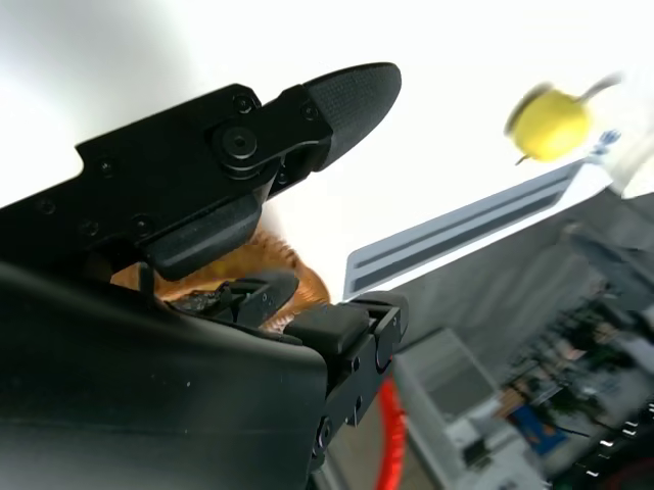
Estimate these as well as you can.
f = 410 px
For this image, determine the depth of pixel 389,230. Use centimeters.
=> around 42.2 cm
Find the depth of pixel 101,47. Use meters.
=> around 0.180 m
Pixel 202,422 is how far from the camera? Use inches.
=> around 2.5 in
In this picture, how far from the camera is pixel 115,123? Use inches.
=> around 8.1 in
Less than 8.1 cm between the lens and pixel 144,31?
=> no
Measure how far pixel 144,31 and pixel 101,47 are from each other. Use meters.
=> around 0.020 m
